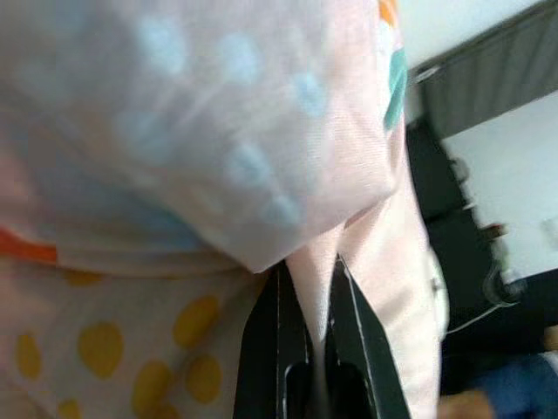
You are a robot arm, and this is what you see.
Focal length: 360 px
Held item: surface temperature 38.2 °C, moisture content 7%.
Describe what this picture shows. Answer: A black two-fingered gripper is pinching a fold of pale, patterned cloth, with a blurry room with dark objects and a white wall in the background.
Find the depth of point (68, 278). Answer: Around 10 centimetres
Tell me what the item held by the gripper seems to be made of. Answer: It seems to be made of soft woven fabric.
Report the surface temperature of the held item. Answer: 38.2 °C
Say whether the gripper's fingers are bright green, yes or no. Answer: No, the gripper's fingers are not bright green.
